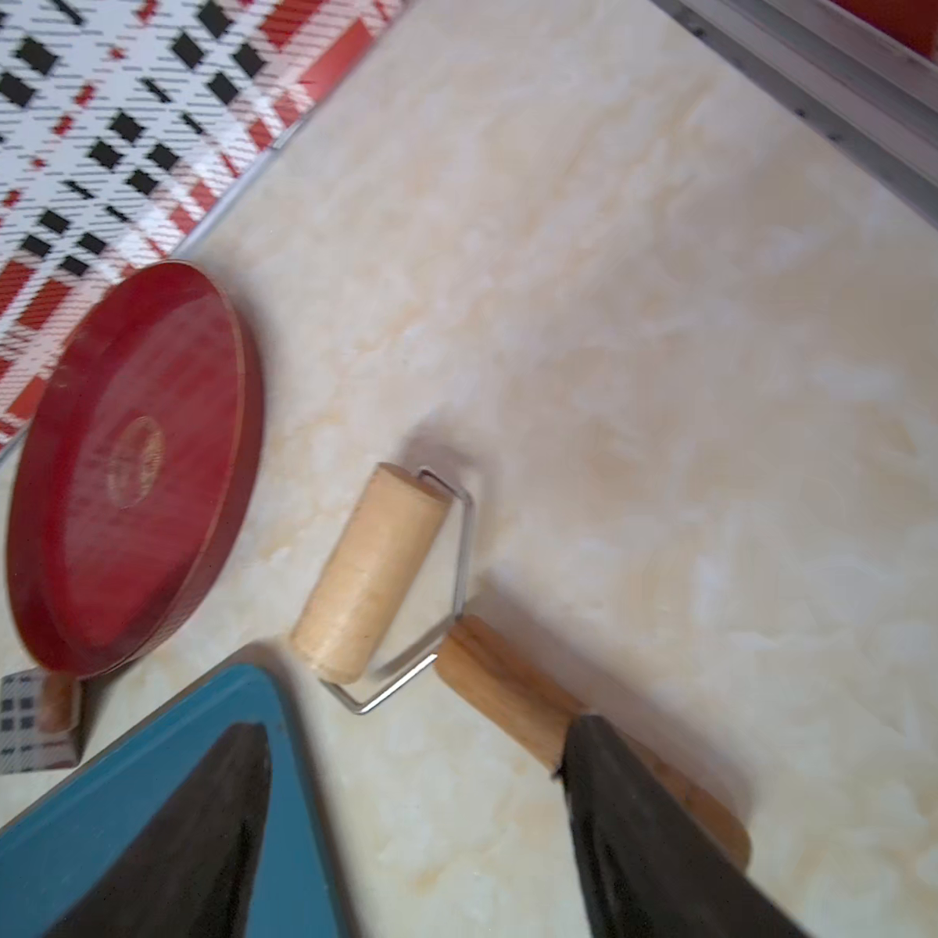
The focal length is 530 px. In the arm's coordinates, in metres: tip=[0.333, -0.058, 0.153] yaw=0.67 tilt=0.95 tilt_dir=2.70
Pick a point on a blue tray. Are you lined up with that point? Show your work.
Blue tray: at (36, 868)
Going straight down, the gripper lands at: (596, 716)
Error right in the image ~ -0.396 m
Error up in the image ~ -0.110 m
Image right, in the arm's axes = (cos(yaw), sin(yaw)) = (cos(0.67), sin(0.67)) = (0.784, 0.621)
Image up, in the arm's axes = (-sin(yaw), cos(yaw)) = (-0.621, 0.784)
Move = error right * image right + error up * image up = -0.396 * (0.784, 0.621) + (-0.110) * (-0.621, 0.784) = (-0.242, -0.332) m
Target = tip + move = (0.333, -0.058) + (-0.242, -0.332) = (0.091, -0.390) m
Distance to move = sqrt((-0.242)**2 + (-0.332)**2) = 0.411 m
Lined up (within 0.02 m)? 0.411 >= 0.02, so no
